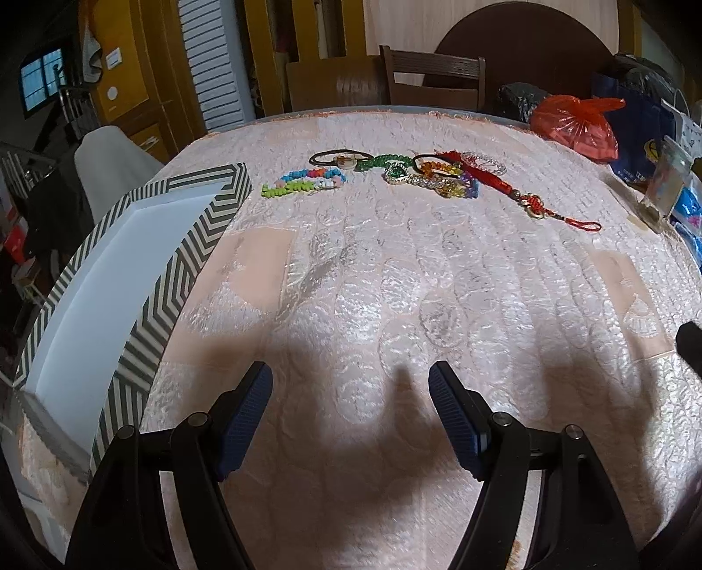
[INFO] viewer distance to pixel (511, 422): 0.066 metres
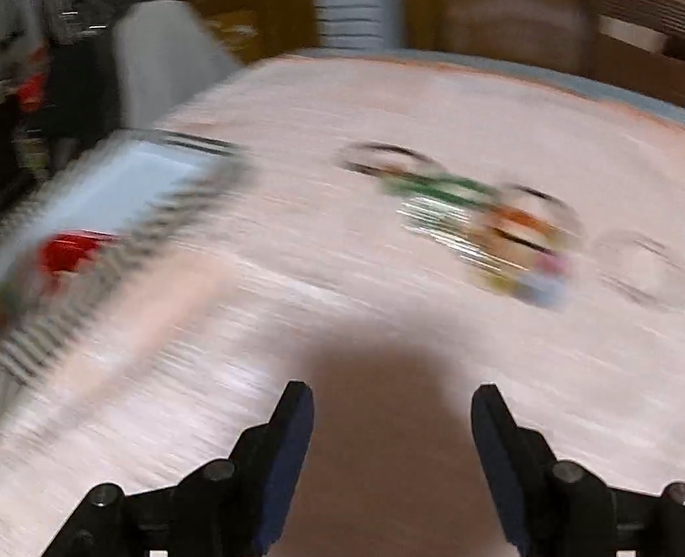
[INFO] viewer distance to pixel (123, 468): 0.175 metres
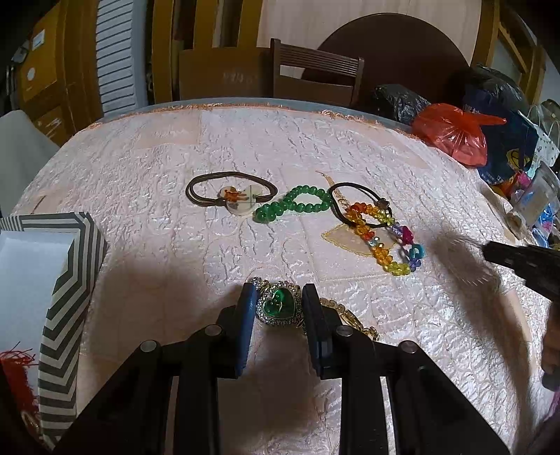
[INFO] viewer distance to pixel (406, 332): 0.118 metres
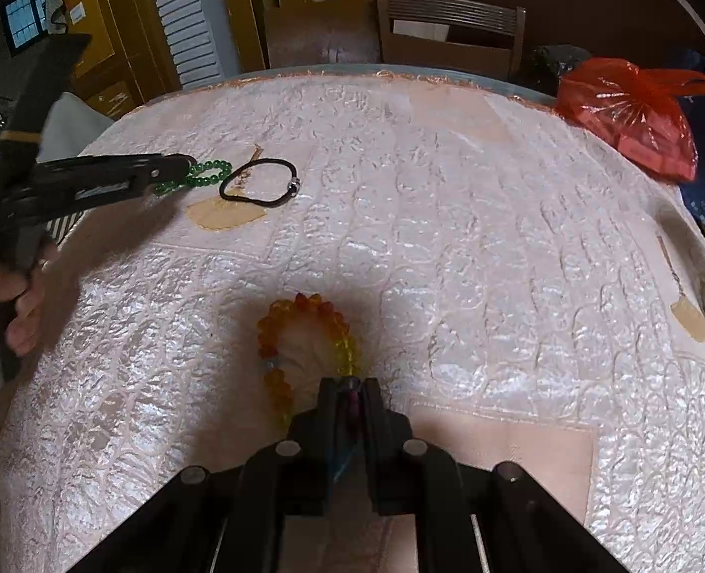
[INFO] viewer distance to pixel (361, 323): 0.143 metres
